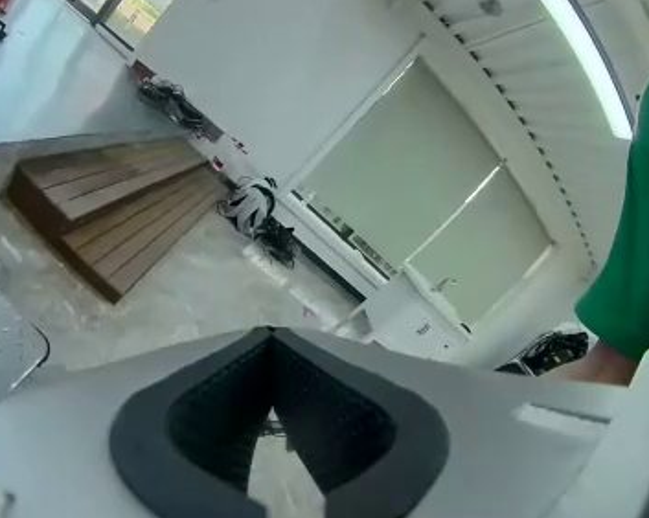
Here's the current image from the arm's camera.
The camera is separated from the surface at 243,96 by 241 centimeters.
The camera is separated from the surface at 269,155 by 274 centimeters.
The camera is separated from the surface at 502,269 by 397 centimeters.
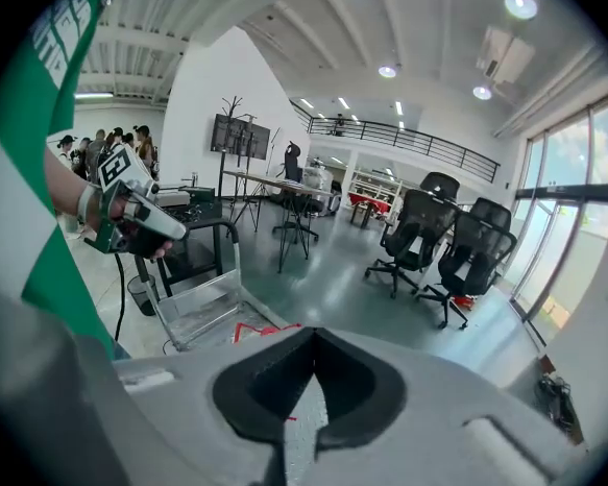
The camera is separated from the surface at 403,331 by 99 centimeters.
The camera is separated from the surface at 172,288 by 126 centimeters.
The camera is separated from the surface at 454,304 by 120 centimeters.
